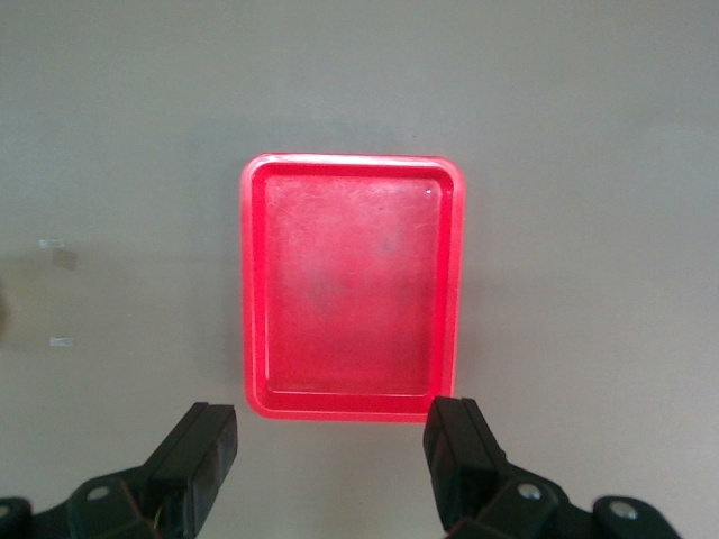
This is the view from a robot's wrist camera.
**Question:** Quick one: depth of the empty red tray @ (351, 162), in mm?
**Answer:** The camera is 514 mm from the empty red tray @ (351, 162).

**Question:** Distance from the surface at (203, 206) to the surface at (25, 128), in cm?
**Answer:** It's about 23.8 cm.

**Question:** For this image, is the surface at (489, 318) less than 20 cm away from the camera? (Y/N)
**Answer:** N

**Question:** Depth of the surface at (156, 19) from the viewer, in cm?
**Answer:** It's about 51.1 cm away.

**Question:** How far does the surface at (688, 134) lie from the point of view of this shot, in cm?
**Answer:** The depth is 52.4 cm.

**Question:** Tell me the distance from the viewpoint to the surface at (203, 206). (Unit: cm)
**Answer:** 54.5 cm from the camera.

